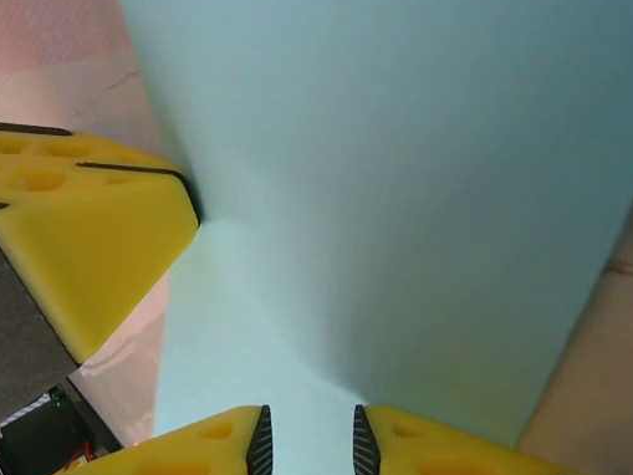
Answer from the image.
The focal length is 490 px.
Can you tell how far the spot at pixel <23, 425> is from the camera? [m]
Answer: 0.422 metres
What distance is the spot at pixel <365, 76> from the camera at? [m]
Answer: 0.064 metres
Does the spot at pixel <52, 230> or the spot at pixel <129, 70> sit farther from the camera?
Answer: the spot at pixel <129, 70>
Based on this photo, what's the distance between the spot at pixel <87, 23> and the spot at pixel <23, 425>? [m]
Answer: 0.427 metres
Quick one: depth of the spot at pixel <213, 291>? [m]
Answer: 0.127 metres
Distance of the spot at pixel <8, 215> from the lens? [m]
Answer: 0.080 metres
